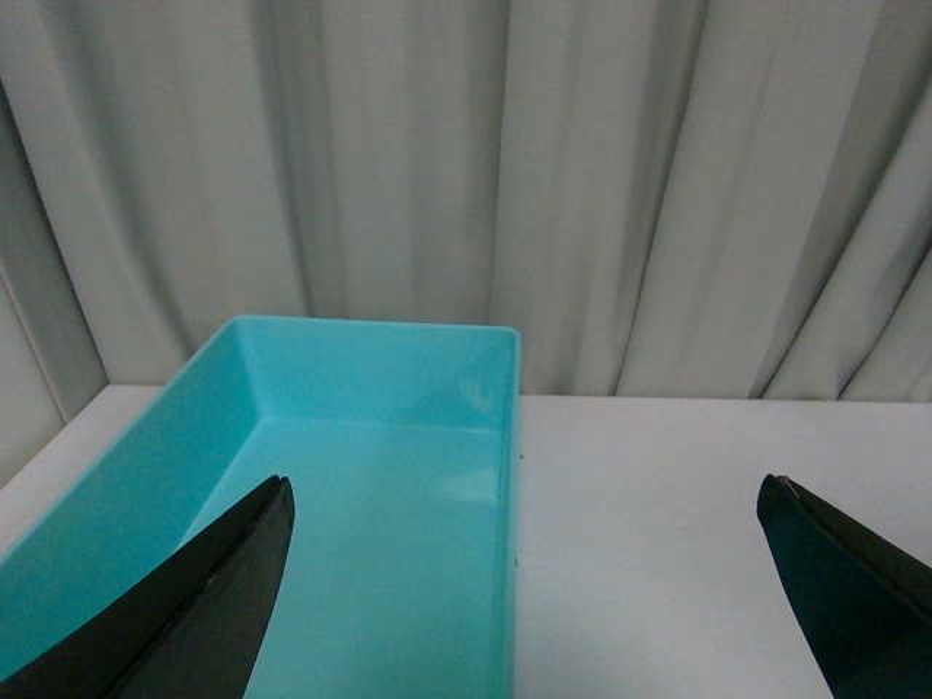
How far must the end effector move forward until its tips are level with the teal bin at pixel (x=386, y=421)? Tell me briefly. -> Around 0.345 meters forward.
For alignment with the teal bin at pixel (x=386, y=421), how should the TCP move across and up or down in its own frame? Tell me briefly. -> Move 0.079 meters left and 0.240 meters down.
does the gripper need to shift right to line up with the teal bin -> Nope.
